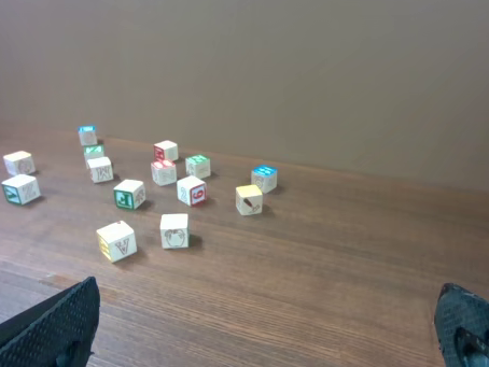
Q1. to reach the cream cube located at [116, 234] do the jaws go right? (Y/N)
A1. N

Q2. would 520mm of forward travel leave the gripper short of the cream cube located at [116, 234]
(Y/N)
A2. N

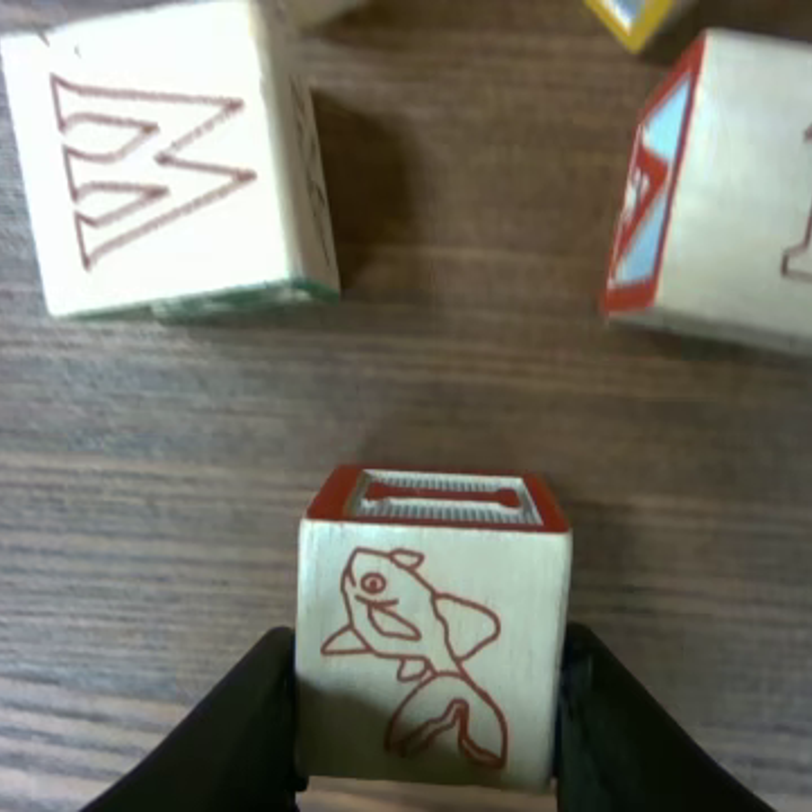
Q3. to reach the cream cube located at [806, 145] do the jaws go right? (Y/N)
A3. Y

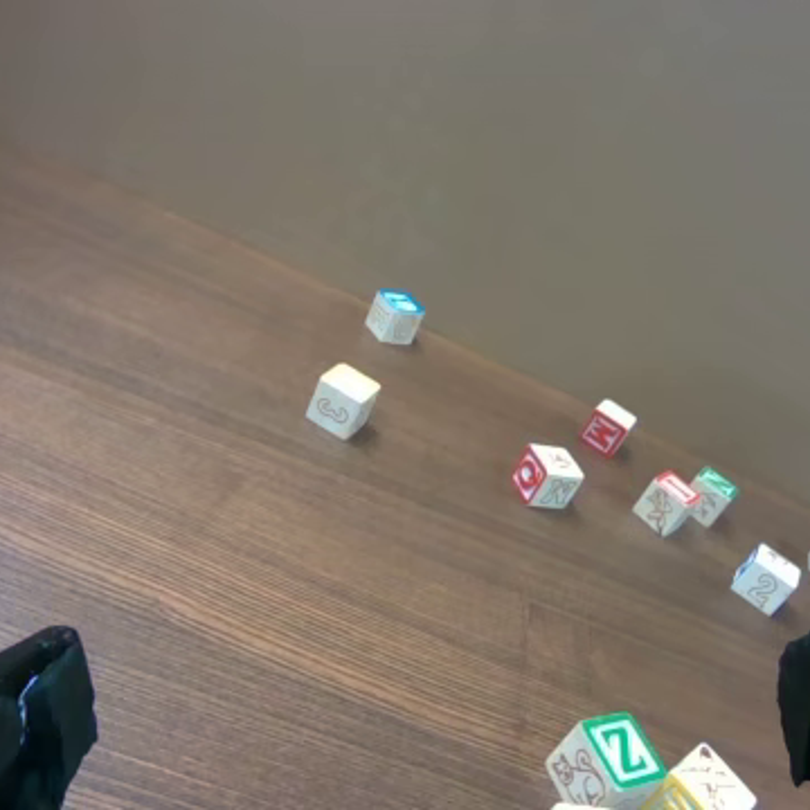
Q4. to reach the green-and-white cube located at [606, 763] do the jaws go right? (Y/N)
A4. Y

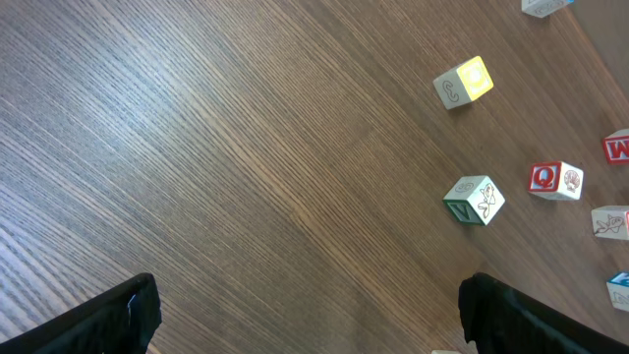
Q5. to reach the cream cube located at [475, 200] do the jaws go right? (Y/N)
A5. Y

